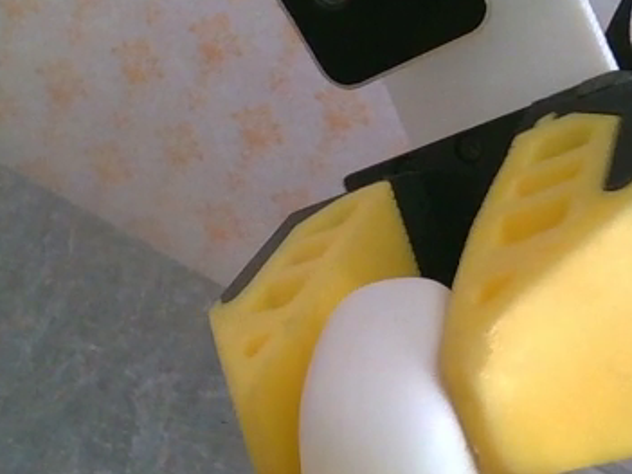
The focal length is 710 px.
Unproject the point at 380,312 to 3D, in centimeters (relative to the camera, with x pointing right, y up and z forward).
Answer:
(0.7, -0.8, 7.9)

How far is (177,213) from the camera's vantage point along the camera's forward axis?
821mm

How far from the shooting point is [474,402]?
0.07 meters

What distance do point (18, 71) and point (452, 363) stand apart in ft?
2.73

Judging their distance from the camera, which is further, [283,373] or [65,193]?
[65,193]

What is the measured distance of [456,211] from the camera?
15.1 cm

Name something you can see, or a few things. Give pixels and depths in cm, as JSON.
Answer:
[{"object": "white charging case", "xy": [380, 420], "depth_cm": 6.9}]

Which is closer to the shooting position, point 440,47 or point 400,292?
point 400,292

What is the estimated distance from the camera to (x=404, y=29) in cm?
15.0

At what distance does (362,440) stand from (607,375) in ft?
0.10

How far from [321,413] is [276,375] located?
2.0cm

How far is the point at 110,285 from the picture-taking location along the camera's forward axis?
2.324 ft

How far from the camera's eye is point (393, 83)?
0.531 ft

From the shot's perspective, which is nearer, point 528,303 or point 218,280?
point 528,303

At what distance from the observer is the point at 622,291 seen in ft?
0.25

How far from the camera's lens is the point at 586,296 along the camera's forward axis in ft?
0.25

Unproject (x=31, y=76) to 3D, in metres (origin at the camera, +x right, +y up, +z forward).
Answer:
(-0.302, 0.171, 0.808)

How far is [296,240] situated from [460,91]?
0.176 feet
